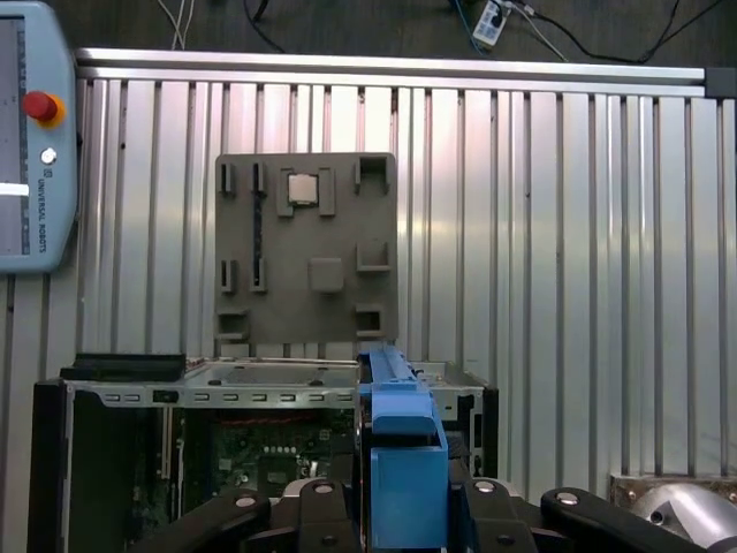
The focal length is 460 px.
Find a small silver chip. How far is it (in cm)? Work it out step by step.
Pixel: (303, 184)
Edges: (302, 174), (302, 204)
Size in pixels = 204 - 174 = 30 px
True size ≈ 3.4 cm
Depth = focal length × true size / size in pixels = 460 × 3.4 / 30 = 52.1 cm
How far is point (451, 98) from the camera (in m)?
0.546
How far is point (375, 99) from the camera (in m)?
0.543
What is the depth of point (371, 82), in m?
0.543
